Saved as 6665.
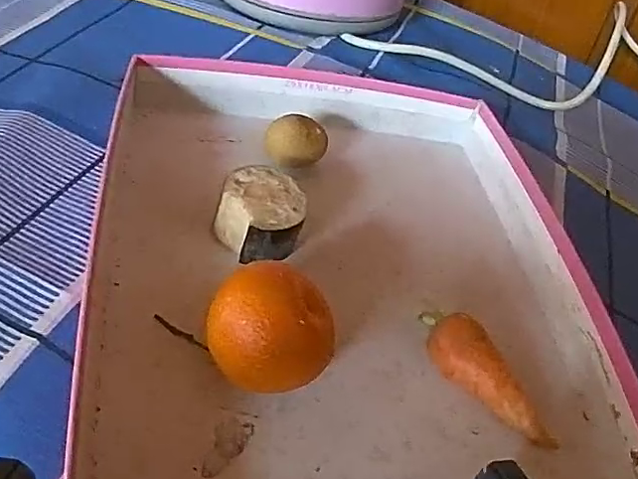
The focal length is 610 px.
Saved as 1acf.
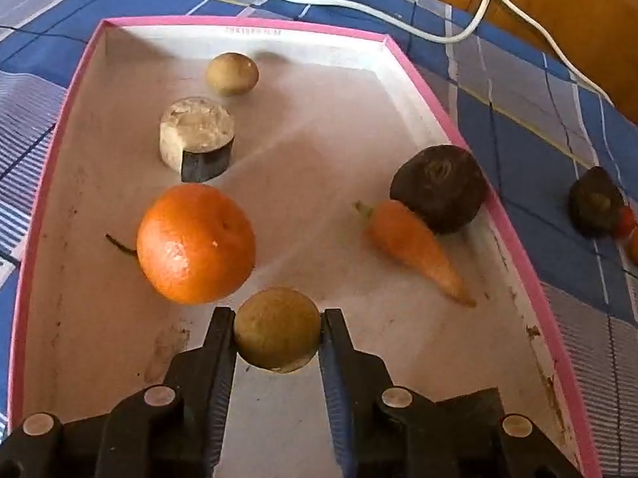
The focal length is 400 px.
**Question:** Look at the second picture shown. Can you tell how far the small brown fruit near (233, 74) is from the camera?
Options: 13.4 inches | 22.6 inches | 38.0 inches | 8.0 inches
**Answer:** 8.0 inches

